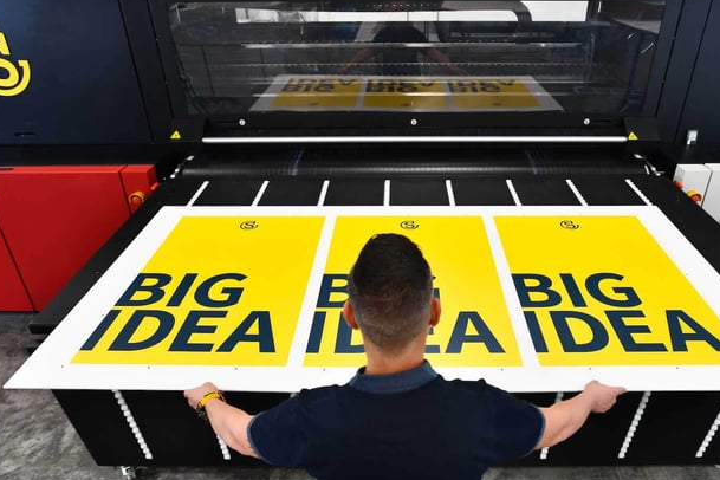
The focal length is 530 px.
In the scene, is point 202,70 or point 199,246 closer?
point 199,246

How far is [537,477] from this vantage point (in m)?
1.92

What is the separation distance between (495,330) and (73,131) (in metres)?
2.19

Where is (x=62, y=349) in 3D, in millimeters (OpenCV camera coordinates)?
(-786, 291, 1459)

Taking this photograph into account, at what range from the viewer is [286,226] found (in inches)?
77.1

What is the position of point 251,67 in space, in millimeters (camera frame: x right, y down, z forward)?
(-471, -754, 2374)

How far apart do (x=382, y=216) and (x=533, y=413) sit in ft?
3.75

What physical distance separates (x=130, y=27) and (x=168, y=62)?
19 centimetres

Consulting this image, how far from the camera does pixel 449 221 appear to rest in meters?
1.92

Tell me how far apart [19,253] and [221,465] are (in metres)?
1.70

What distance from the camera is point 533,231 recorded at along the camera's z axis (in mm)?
1843

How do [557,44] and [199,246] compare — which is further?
[557,44]

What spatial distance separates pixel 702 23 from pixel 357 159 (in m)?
1.57

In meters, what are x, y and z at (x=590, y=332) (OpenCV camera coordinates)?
(0.63, 0.25, 1.38)

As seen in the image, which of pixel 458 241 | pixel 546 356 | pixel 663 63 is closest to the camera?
pixel 546 356

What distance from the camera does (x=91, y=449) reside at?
168cm

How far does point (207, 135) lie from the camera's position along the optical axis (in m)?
2.48

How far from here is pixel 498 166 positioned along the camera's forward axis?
90.8 inches

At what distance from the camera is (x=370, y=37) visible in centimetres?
225

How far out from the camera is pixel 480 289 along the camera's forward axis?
5.17ft

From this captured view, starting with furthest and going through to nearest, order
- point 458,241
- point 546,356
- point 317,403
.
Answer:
point 458,241 > point 546,356 > point 317,403

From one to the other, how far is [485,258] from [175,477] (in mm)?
1418

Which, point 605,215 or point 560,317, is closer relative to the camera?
point 560,317
